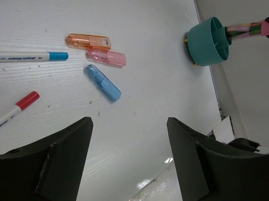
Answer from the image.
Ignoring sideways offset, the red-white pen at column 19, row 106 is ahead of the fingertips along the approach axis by five centimetres.
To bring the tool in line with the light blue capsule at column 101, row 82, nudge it left.
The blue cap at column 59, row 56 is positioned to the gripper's left.
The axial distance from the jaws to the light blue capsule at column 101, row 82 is fourteen centimetres.
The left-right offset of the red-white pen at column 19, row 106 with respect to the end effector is fifteen centimetres to the left.
